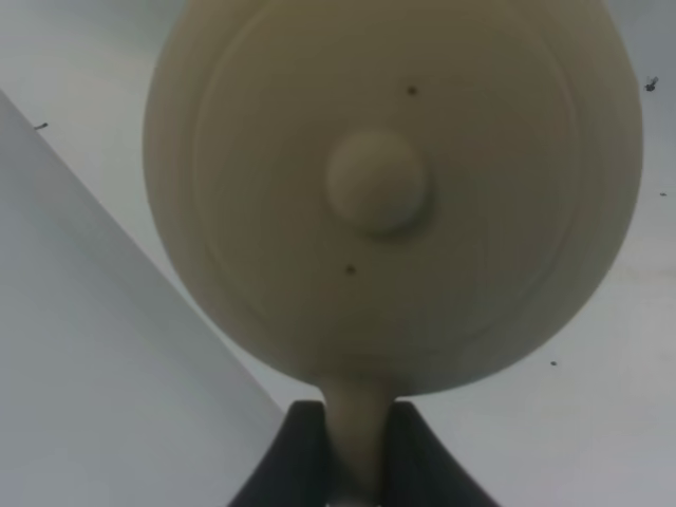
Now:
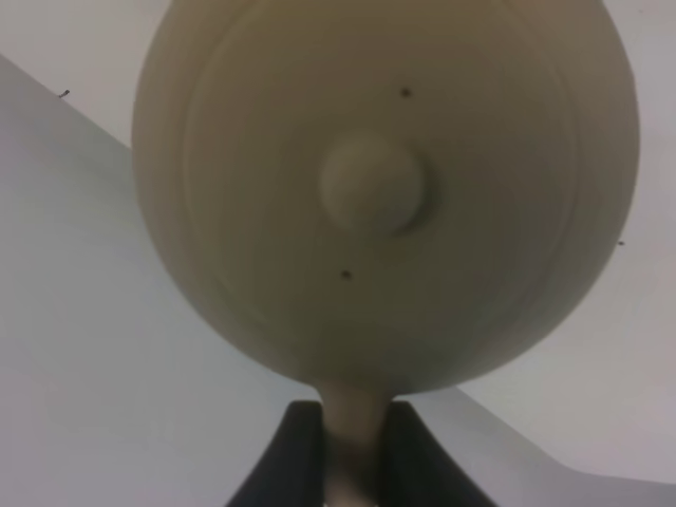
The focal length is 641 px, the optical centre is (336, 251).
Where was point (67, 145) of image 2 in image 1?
[26, 176]
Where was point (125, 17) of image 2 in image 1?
[133, 60]
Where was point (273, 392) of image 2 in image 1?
[174, 477]
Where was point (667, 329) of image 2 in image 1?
[581, 457]
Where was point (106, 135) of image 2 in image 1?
[70, 174]
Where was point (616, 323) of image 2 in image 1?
[535, 446]
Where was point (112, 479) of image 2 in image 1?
out of view
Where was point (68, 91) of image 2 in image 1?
[46, 124]
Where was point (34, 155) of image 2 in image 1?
out of view
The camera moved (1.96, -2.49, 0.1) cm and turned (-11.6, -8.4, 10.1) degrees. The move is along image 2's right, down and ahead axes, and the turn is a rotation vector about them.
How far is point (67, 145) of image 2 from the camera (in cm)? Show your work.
Same point in image 1: (26, 176)
Lens distortion: small
Without the rotation = (26, 176) rotated by (11.6, 8.4, -10.1) degrees = (107, 96)
Shift in y = 96 - 145 = -49 px
Pixels from centre = 96 - 251 = -155 px
Depth = (focal length × move down - pixels from centre × move ahead) / shift = (641 × (-2.49) - (-155) × 0.1) / (-49) = (-1596.09 - (-15.5)) / (-49) = -1580.59 / (-49) = 32.3 cm
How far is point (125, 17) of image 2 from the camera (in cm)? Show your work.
Same point in image 1: (133, 60)
Lens distortion: small
Without the rotation = (133, 60) rotated by (11.6, 8.4, -10.1) degrees = (178, -47)
Shift in y = -47 - 17 = -64 px
Pixels from centre = -47 - 251 = -298 px
Depth = (focal length × move down - pixels from centre × move ahead) / shift = (641 × (-2.49) - (-298) × 0.1) / (-64) = (-1596.09 - (-29.8)) / (-64) = -1566.29 / (-64) = 24.5 cm
